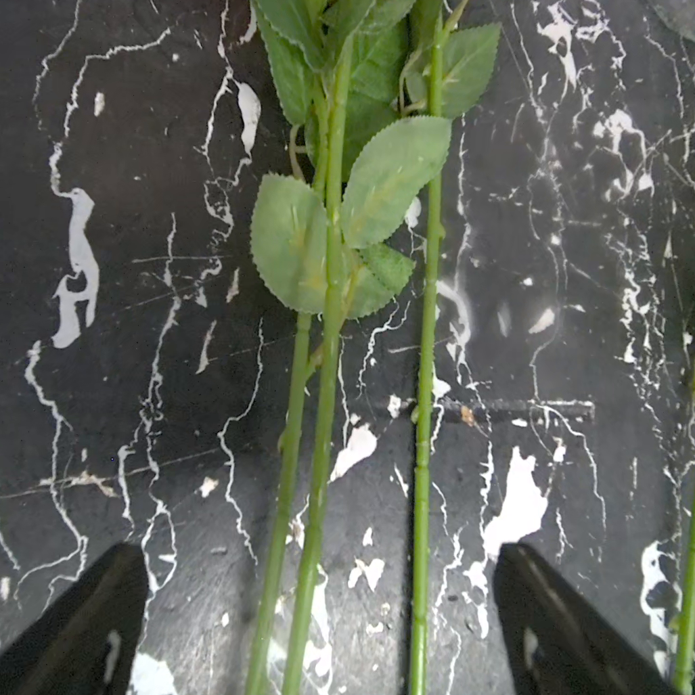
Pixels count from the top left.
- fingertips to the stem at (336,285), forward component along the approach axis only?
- 0.079 metres
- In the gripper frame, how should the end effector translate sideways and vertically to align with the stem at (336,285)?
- Right: 0.004 metres, up: 0.026 metres
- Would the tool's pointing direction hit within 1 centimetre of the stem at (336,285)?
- No
